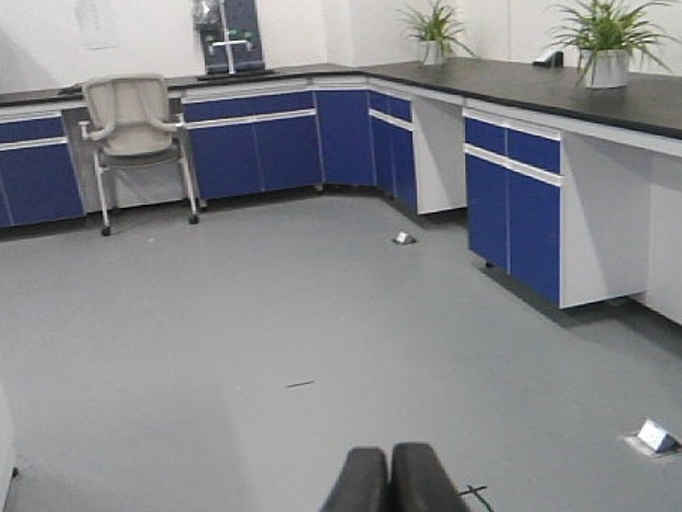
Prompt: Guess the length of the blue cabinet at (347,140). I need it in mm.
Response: 550 millimetres

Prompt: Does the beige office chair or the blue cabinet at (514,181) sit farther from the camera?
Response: The beige office chair

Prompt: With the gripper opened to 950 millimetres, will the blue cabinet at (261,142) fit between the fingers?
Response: Yes

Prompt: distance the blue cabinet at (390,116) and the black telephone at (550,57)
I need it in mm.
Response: 944 millimetres

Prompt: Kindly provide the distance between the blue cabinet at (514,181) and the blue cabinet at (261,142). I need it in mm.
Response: 2280 millimetres

